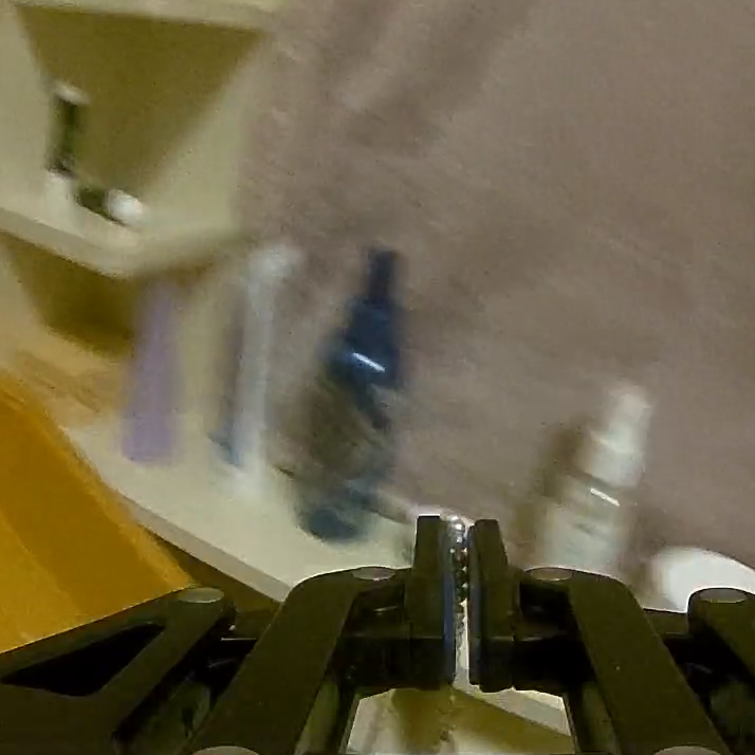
> What gripper opening do I need for the blue bottle at x=353, y=398?
0.043 m
> Now find how far the purple tube at x=153, y=373 is from the blue bottle at x=353, y=398.
0.120 m
> Give me the range from the camera to the blue bottle at x=353, y=398.
0.371 m
> Give me the depth of the purple tube at x=153, y=373.
0.406 m
